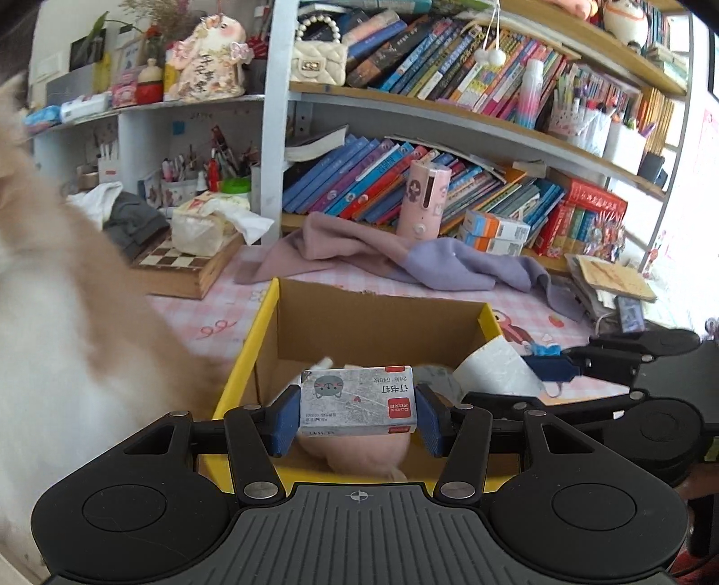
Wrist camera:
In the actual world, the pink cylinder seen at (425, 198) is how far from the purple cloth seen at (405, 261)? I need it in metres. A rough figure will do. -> roughly 0.14 metres
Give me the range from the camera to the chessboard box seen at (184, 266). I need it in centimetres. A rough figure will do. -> The camera is 47 centimetres from the chessboard box seen at (184, 266).
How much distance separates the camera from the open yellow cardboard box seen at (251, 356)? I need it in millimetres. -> 266 millimetres.
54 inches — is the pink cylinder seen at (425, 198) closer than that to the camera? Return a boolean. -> true
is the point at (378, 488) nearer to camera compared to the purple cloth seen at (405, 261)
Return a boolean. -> true
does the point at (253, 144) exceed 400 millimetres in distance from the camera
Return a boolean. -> true
